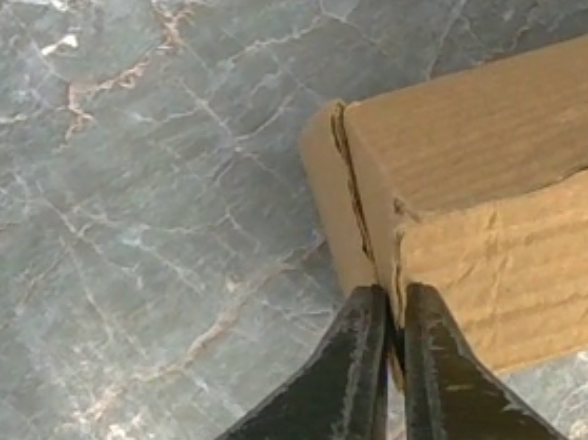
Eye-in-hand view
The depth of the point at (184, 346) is 24.0 centimeters.
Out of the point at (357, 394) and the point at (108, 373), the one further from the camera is the point at (108, 373).
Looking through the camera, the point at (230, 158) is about 24.1 centimeters away.
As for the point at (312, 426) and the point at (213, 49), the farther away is the point at (213, 49).
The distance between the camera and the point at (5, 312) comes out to 24.0 centimeters.
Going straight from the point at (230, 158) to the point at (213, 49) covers 2.9 centimeters.
